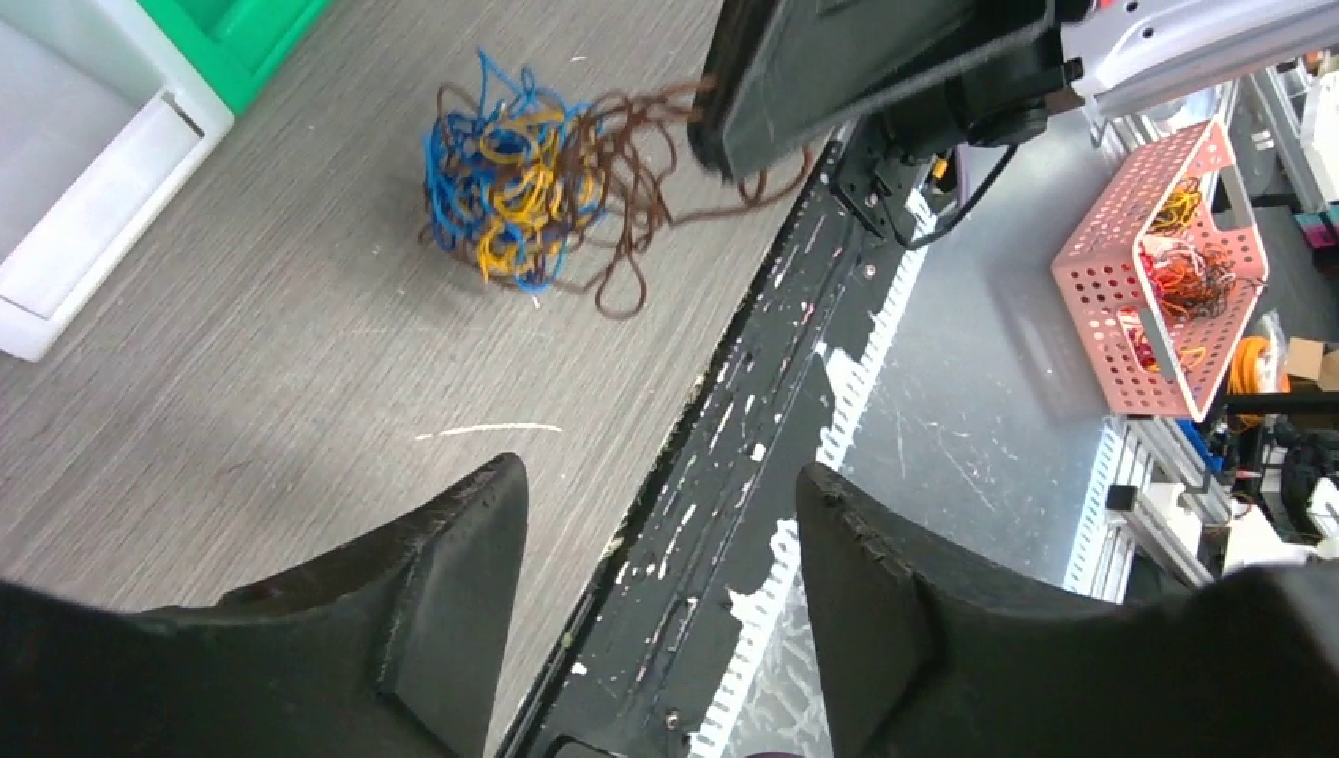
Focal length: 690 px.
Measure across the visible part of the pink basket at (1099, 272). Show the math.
Physical size ~ 28.4 cm
Edges: (1124, 161), (1211, 400)
Apparent size = sqrt((1211 - 1124)**2 + (400 - 161)**2) = 254 px
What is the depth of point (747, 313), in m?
0.469
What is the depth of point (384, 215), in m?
0.338
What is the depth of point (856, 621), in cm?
9.9
